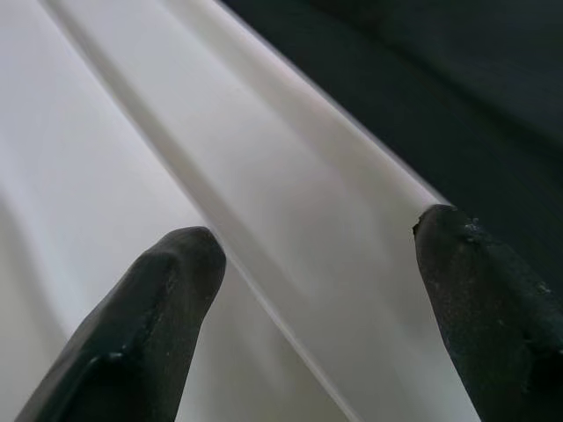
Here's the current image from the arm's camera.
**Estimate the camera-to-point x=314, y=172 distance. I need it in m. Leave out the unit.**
0.129

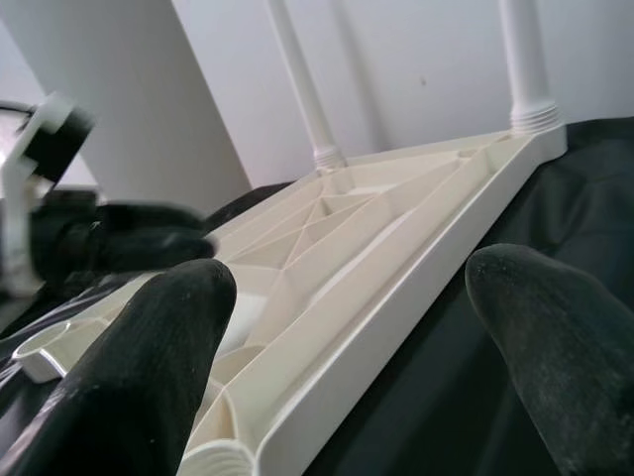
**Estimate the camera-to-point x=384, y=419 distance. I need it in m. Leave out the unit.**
0.188

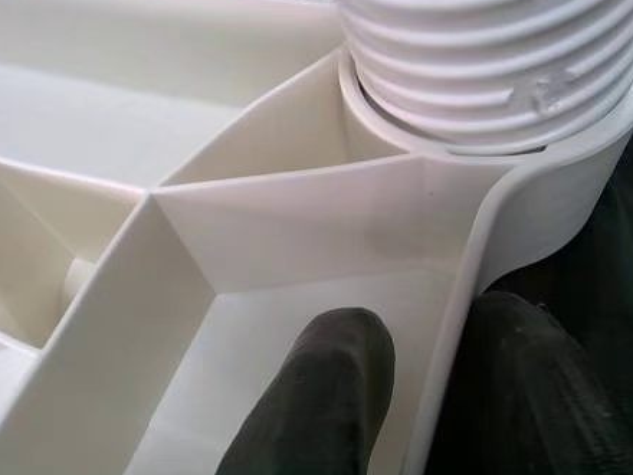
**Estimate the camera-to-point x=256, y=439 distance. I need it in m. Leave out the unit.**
0.063

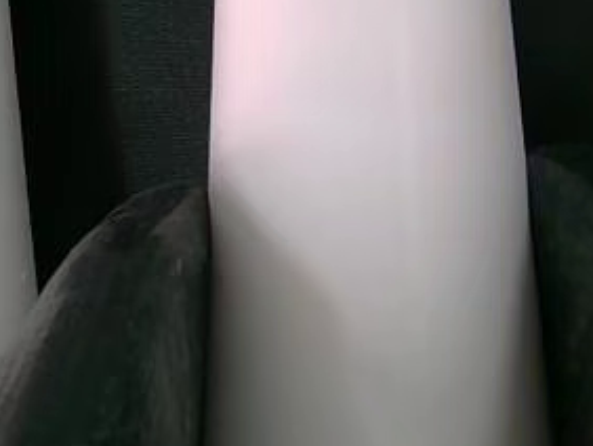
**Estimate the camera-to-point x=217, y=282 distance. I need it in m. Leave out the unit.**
0.089

